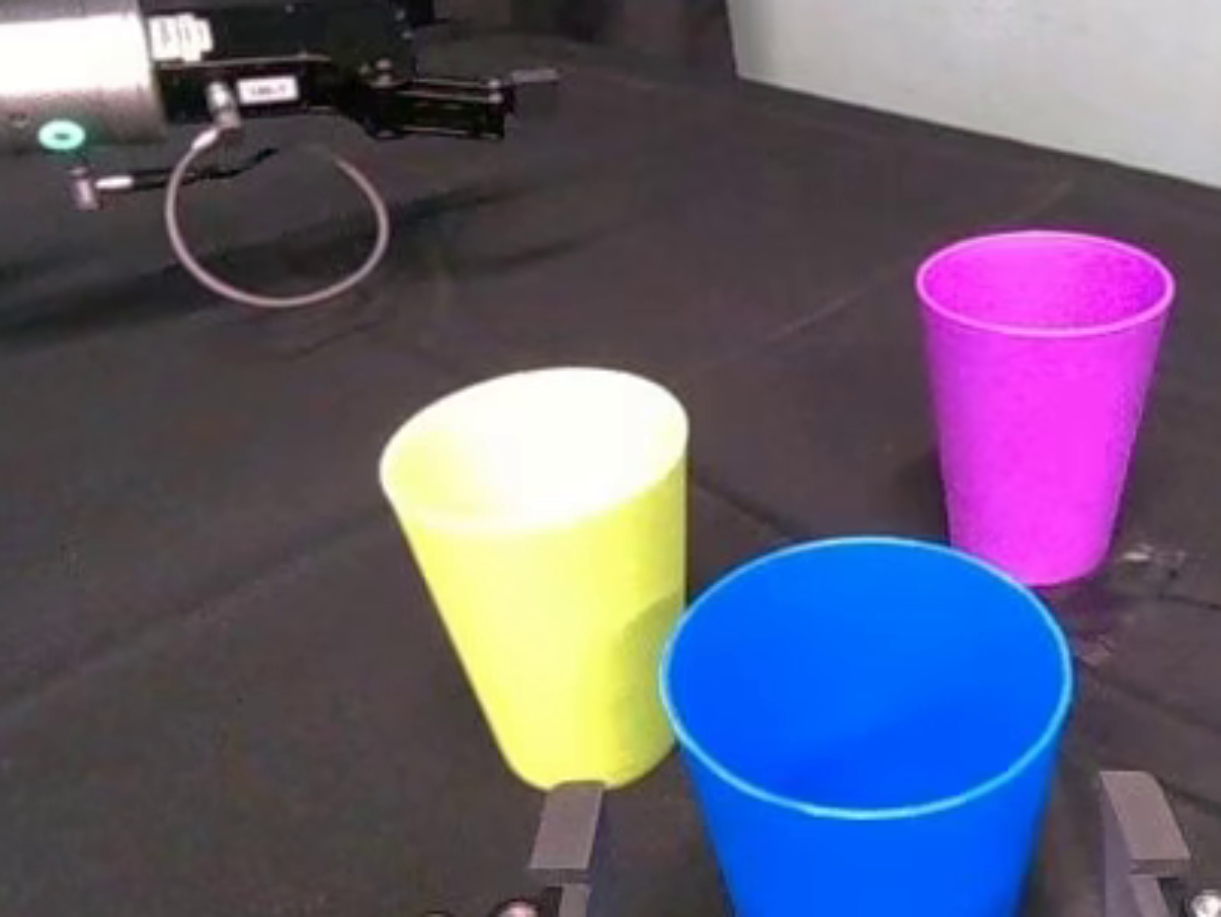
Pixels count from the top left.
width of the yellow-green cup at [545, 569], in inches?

approx. 2.1 in

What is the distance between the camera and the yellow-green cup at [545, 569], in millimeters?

approx. 227 mm

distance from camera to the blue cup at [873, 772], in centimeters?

approx. 22.8 cm

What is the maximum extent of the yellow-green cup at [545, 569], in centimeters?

approx. 9.5 cm

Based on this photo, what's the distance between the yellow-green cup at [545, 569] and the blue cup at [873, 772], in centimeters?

approx. 7.3 cm

